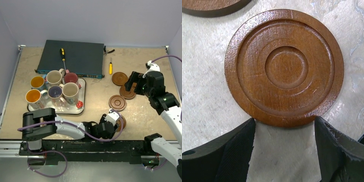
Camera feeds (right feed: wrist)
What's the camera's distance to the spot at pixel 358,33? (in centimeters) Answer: I'd estimate 16.3 centimeters.
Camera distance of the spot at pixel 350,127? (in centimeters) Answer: Looks like 15.5 centimeters.
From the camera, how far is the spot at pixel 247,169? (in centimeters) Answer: The depth is 12.2 centimeters.
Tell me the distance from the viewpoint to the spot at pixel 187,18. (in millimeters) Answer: Estimated at 162 millimeters.
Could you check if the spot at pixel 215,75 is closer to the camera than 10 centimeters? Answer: No.
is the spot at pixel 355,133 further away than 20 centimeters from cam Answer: No.
